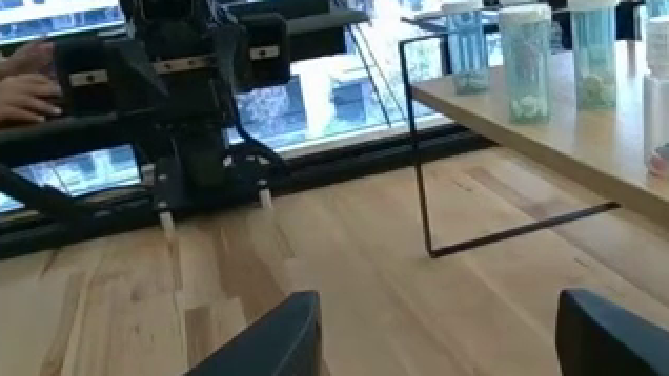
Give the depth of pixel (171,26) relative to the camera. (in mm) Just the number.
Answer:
595
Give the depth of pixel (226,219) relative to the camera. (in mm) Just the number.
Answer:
742
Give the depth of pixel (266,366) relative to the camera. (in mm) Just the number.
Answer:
78
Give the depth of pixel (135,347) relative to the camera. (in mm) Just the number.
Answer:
511
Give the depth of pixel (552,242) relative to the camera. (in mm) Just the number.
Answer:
560
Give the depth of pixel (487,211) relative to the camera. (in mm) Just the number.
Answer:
643
